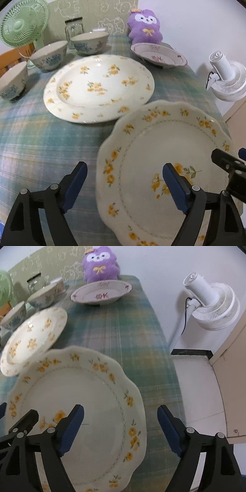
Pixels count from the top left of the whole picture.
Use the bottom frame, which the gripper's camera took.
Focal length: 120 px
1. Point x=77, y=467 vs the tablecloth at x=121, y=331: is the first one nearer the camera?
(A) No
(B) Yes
B
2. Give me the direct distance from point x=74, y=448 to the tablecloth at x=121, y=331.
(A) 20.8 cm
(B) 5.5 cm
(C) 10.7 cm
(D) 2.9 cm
A
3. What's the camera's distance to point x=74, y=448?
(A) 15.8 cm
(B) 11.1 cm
B
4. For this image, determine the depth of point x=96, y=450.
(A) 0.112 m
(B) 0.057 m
A
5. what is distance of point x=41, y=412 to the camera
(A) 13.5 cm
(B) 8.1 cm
A
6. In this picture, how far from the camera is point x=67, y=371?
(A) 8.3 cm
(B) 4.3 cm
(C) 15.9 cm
C
